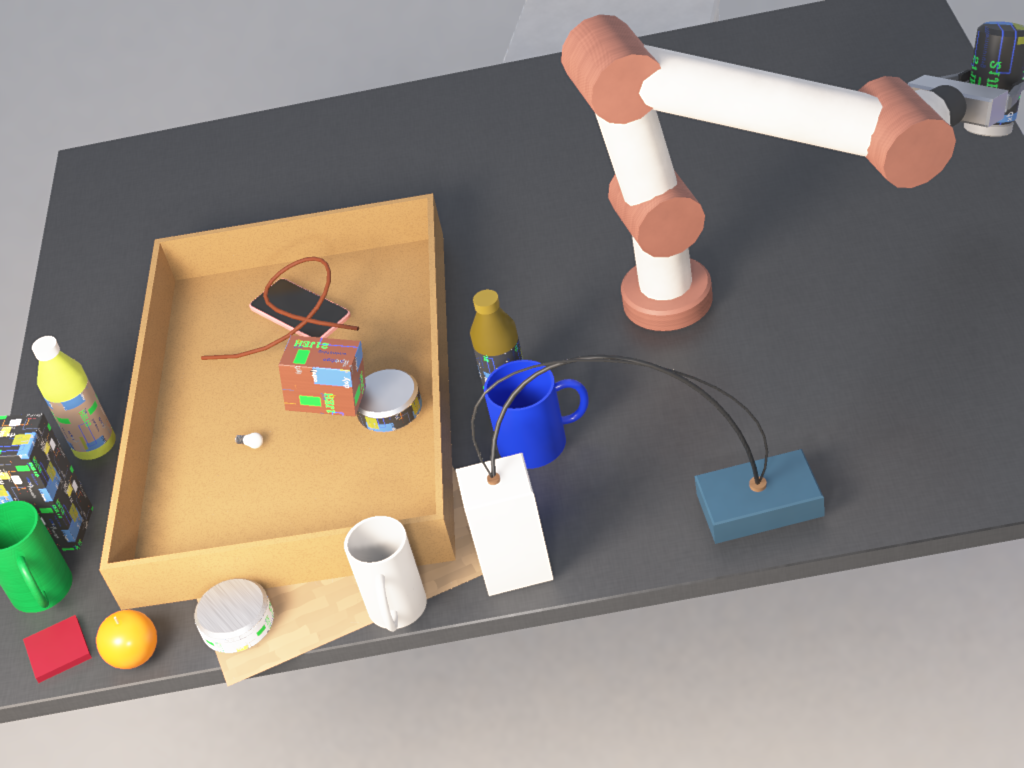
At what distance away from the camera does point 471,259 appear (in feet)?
7.289

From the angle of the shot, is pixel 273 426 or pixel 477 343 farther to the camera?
pixel 273 426

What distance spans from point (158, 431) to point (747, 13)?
2653mm

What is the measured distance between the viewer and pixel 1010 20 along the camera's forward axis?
4033 millimetres

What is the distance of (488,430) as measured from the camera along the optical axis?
1.981m

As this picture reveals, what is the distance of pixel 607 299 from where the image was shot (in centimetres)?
211.7

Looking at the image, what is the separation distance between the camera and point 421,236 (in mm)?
2260

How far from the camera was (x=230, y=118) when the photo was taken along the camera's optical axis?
2.573 m

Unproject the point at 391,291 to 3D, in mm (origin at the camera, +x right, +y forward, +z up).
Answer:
(-166, 2196, 128)

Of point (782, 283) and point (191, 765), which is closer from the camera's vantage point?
point (782, 283)

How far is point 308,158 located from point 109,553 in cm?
84.1

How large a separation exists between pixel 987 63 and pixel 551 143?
0.661 metres

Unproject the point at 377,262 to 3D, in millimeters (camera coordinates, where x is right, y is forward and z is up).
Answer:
(-190, 2245, 172)

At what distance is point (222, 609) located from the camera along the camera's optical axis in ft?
5.902

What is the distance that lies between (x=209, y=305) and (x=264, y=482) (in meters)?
0.371

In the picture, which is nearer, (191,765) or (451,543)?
(451,543)

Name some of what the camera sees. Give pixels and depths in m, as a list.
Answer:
- bottle [72, 401]: 1.990 m
- bulb [250, 440]: 2.007 m

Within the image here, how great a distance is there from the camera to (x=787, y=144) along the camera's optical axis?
7.513 ft
